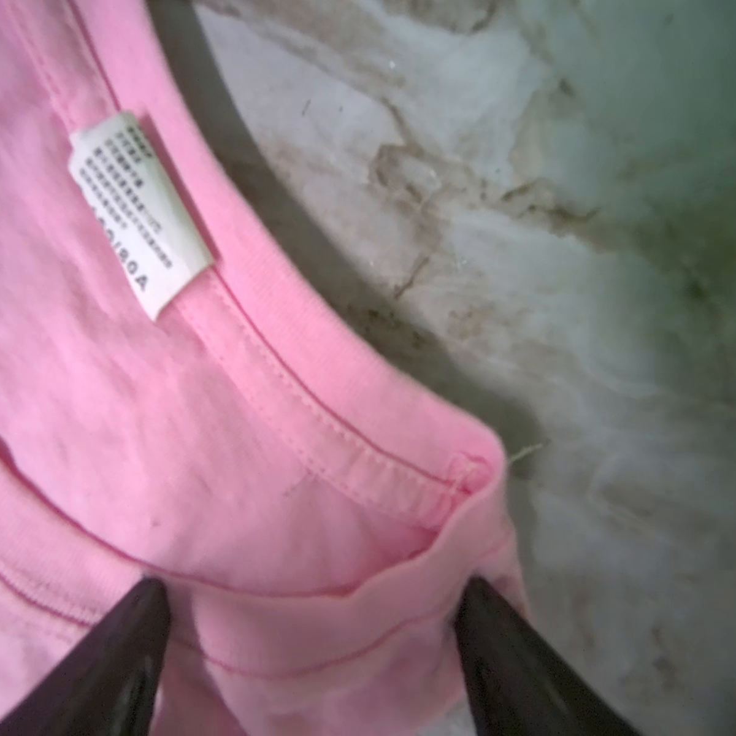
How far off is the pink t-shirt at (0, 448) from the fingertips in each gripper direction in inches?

left 2.8 inches, up 1.2 inches and forward 0.4 inches

